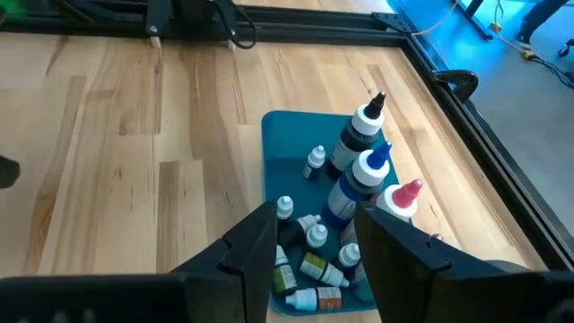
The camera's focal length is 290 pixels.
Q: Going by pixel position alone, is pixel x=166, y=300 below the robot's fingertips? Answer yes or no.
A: Yes.
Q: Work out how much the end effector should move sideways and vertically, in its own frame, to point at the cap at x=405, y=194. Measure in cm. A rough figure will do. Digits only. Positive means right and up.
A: [+7, -4]
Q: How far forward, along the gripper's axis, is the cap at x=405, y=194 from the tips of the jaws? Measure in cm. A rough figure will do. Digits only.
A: 9
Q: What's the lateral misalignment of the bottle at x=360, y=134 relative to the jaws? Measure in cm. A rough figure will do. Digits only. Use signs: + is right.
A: +5
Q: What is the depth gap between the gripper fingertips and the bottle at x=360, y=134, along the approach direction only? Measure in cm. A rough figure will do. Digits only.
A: 17
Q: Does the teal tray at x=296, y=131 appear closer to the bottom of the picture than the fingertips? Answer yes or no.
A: No.
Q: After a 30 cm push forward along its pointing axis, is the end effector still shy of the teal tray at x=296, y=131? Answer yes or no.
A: No.
